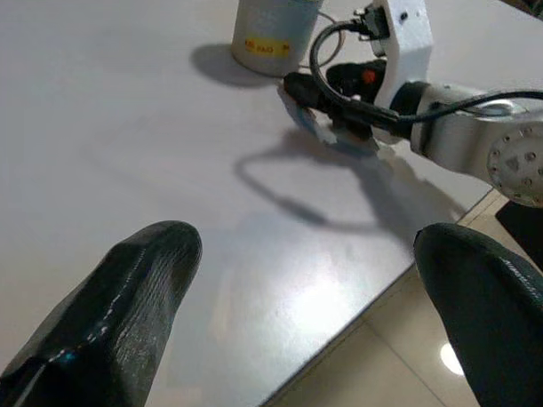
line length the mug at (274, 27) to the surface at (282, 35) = 1.0 cm
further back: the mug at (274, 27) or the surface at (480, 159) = The mug at (274, 27)
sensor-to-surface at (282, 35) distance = 32.4 cm
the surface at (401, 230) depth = 26.0 cm
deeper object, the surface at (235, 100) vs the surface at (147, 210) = The surface at (235, 100)
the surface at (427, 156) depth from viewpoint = 26.9 cm
